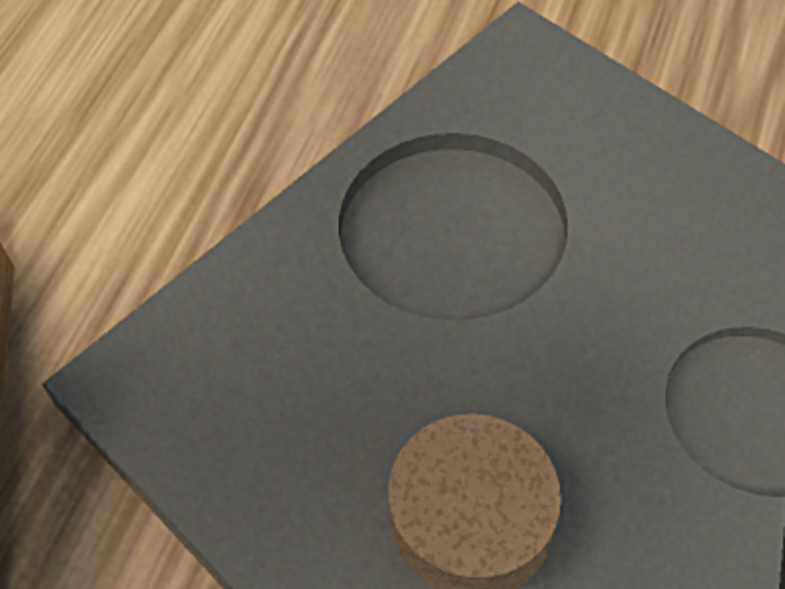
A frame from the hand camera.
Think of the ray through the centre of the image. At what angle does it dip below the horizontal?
59 deg
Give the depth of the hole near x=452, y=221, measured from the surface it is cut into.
7 mm
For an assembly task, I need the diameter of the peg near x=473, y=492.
33 mm
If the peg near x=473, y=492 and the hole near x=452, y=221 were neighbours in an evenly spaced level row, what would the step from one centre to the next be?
74 mm
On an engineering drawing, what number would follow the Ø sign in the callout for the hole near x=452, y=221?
55 mm
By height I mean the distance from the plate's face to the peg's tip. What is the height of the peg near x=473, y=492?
14 mm
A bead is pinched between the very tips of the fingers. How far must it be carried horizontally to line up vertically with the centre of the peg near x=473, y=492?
49 mm
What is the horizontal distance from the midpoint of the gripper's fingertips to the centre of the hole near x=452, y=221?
120 mm
